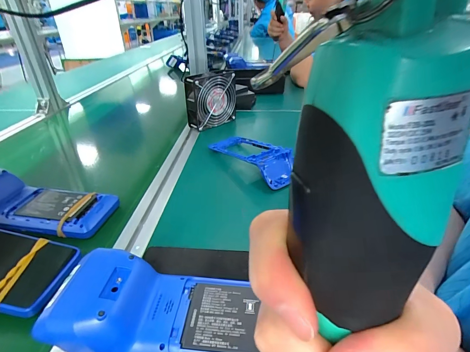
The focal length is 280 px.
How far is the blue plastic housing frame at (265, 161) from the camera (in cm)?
51.2
